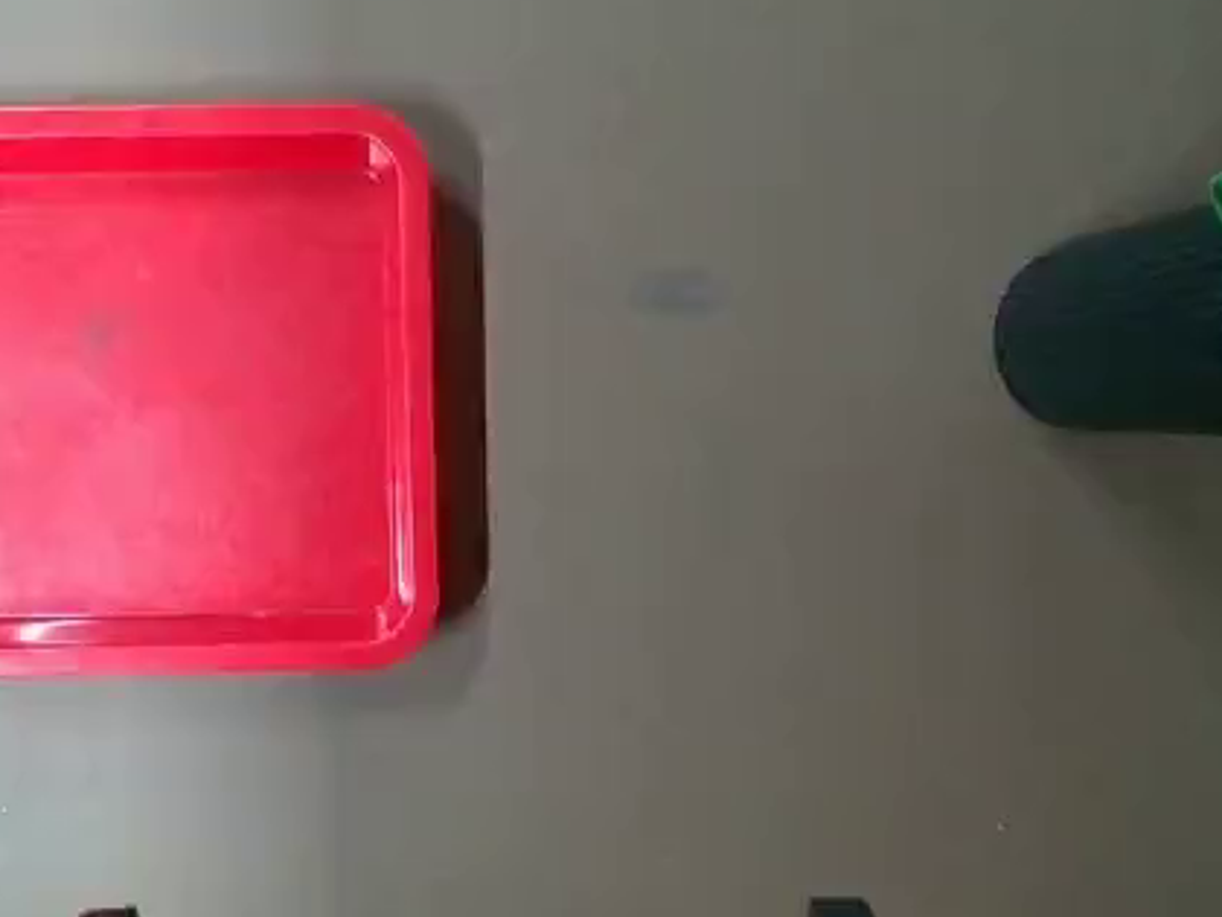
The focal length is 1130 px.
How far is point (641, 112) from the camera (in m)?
0.547
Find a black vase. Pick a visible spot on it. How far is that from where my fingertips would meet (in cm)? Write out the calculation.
Where the fingertips would meet: pixel (486, 912), depth ~ 15.6 cm
Black vase: pixel (1141, 324), depth ~ 43.2 cm
Forward = object depth - fingertip depth = 43.2 - 15.6 = 27.6 cm
Right of the fingertips ~ 23.8 cm
Down from the fingertips ~ -12.9 cm
Total distance = sqrt(forward**2 + right**2 + down**2) = sqrt(27.6**2 + 23.8**2 + (-12.9)**2) = 38.7 cm
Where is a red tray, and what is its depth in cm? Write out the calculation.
Pixel: (74, 374)
Edges: (66, 108), (78, 669)
Span in pixels = sqrt((78 - 66)**2 + (669 - 108)**2) = 561 px
True span ~ 26.2 cm
Distance from the camera = focal length * true span / span in pixels = 1130 * 26.2 / 561 = 52.8 cm
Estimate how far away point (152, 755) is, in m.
0.574
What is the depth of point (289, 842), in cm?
58.0
